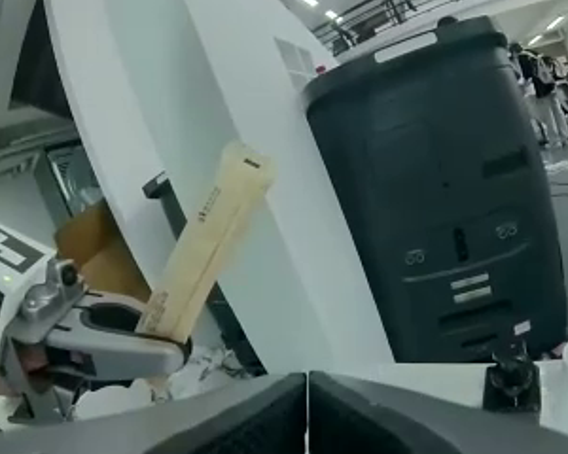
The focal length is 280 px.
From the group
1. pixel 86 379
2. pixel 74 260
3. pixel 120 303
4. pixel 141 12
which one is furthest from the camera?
pixel 74 260

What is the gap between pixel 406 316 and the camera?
707 millimetres

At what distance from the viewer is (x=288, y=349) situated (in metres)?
0.56

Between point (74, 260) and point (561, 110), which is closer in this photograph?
point (74, 260)

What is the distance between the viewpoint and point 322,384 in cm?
9.4

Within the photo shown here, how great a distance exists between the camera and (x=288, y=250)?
1.519 ft

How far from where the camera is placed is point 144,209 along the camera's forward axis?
1.26 m

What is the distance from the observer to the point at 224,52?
42.9cm

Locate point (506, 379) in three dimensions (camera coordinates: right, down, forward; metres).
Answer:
(0.244, 0.170, 0.240)

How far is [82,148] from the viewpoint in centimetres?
184.3

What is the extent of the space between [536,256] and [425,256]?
29.6cm

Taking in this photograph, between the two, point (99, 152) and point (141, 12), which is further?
point (99, 152)

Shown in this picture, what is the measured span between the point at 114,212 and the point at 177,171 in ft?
2.85

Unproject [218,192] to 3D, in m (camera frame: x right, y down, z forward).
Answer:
(-0.047, -0.025, 0.203)

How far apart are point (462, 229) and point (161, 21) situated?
2.439 ft

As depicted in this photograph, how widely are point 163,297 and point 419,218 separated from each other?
1.930ft

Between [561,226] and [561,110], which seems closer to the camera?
[561,226]

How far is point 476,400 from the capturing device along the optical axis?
307mm

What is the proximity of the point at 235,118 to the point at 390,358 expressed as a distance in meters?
0.71

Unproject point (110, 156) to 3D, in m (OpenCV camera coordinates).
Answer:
(-0.773, -0.317, 1.169)

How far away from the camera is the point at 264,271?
50.5cm

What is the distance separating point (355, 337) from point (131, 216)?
1077mm

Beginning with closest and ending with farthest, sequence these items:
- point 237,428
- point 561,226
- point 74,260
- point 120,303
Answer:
point 237,428
point 120,303
point 74,260
point 561,226
